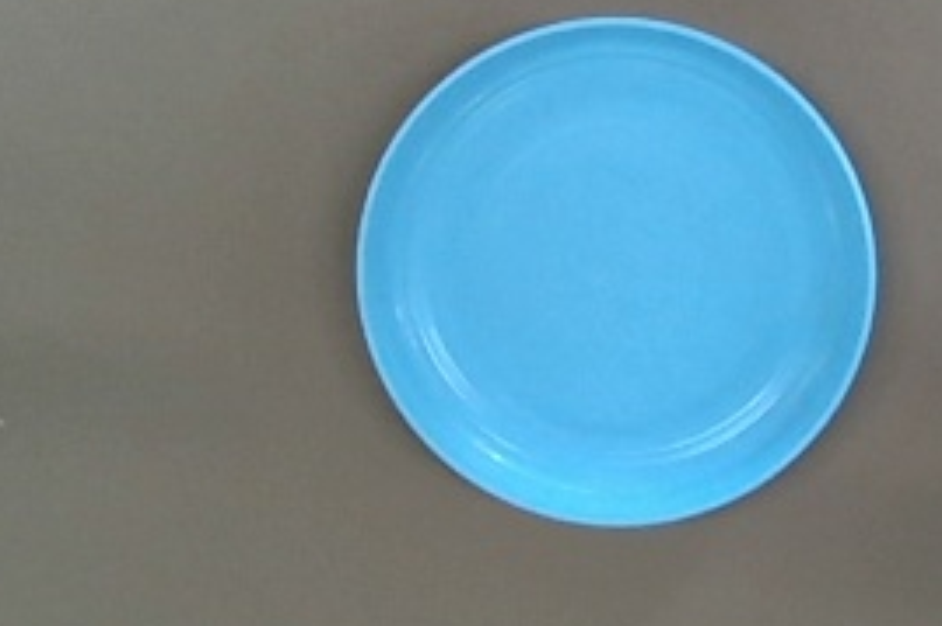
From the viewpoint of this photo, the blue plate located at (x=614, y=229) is 53.5 cm away.
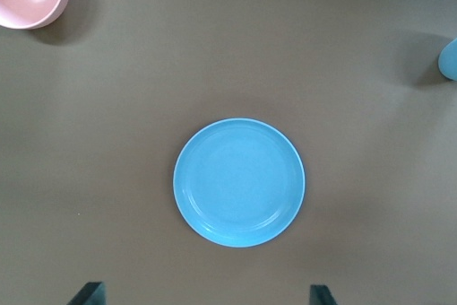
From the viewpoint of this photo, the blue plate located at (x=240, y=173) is 54.0 cm away.
